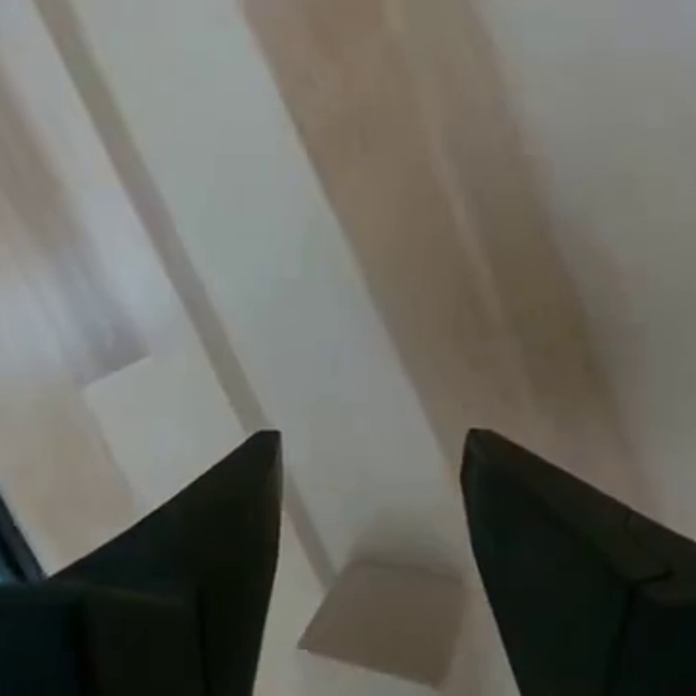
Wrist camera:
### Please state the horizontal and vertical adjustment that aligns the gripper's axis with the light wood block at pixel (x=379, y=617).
right by 0.4 centimeters; down by 4.7 centimeters

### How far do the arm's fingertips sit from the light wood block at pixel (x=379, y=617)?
4.8 centimeters

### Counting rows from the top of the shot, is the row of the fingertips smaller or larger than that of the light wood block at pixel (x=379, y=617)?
smaller

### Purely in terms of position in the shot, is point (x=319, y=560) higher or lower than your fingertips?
lower

